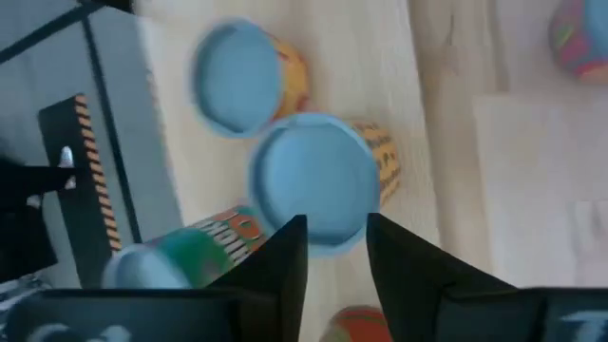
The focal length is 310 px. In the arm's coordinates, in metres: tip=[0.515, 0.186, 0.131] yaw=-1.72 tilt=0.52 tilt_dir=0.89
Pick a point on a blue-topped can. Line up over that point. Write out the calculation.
Blue-topped can: pixel (313, 180)
Spot straight below the gripper: (361, 210)
Offset right in the image ≈ -0.022 m
Offset up in the image ≈ 0.013 m
Image right, in the arm's axes = (cos(yaw), sin(yaw)) = (cos(-1.72), sin(-1.72)) = (-0.149, -0.989)
Image up, in the arm's axes = (-sin(yaw), cos(yaw)) = (0.989, -0.149)
Move = offset right * image right + offset up * image up = -0.022 * (-0.149, -0.989) + 0.013 * (0.989, -0.149) = (0.016, 0.020) m
Goal = tip + move = (0.515, 0.186) + (0.016, 0.020) = (0.531, 0.206) m
Length of the move = sqrt(0.016^2 + 0.020^2) = 0.026 m
Lined up to begin with (within 0.02 m)? 0.026 >= 0.02, so no
